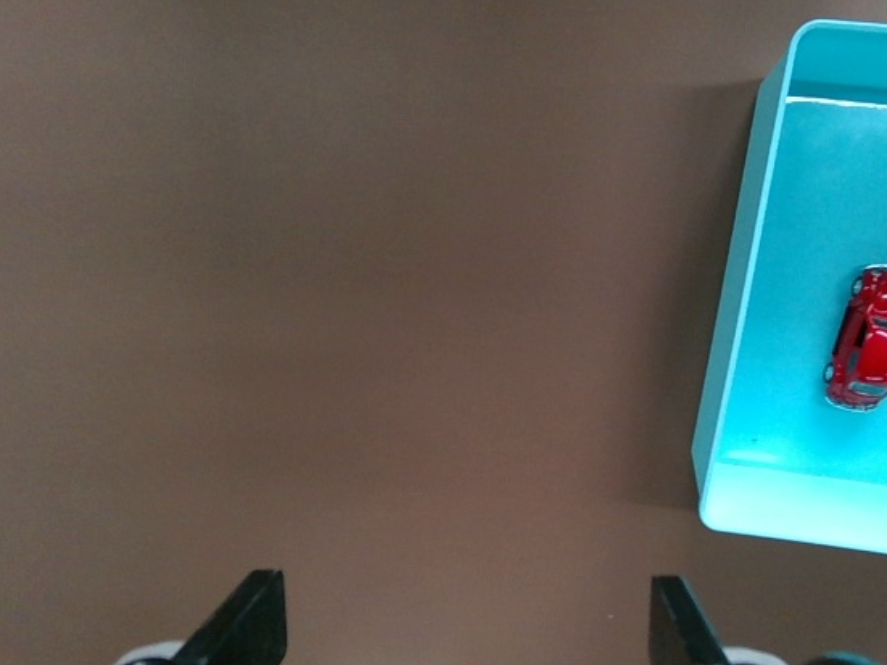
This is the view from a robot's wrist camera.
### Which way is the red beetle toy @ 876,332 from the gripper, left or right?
right

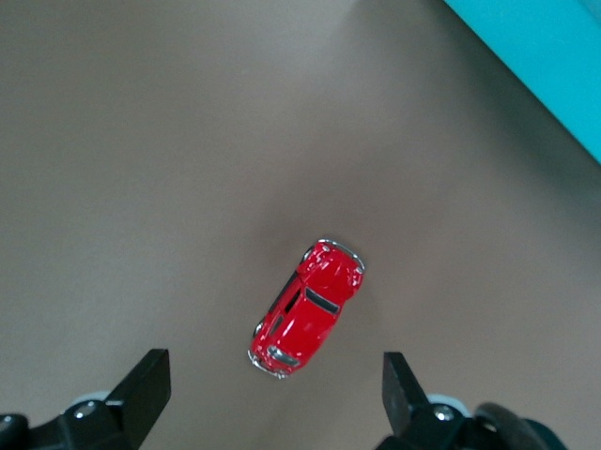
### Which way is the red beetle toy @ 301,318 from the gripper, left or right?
right

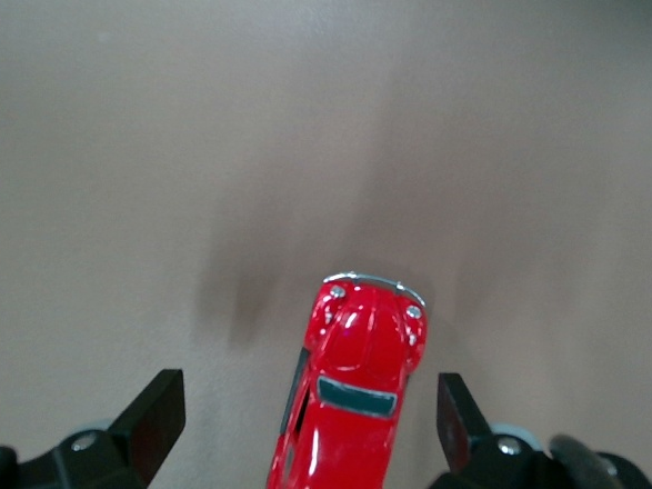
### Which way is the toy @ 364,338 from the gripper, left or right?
right

